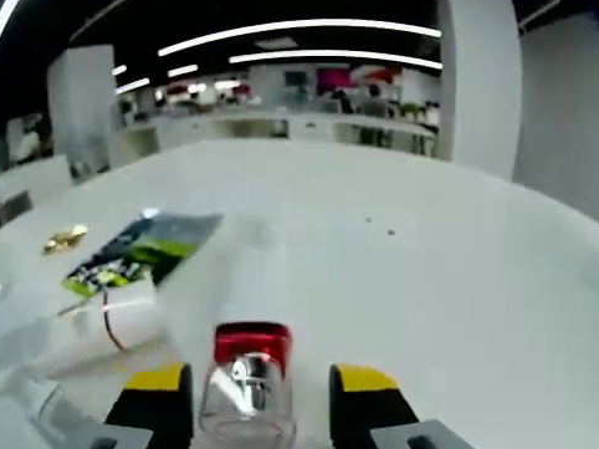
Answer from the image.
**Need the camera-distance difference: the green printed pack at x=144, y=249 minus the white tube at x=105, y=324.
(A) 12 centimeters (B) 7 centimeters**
A

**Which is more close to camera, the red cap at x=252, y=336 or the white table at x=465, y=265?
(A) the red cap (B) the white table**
A

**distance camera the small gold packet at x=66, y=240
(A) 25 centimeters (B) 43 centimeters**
A

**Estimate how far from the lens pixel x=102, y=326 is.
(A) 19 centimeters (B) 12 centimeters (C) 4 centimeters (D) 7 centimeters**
B

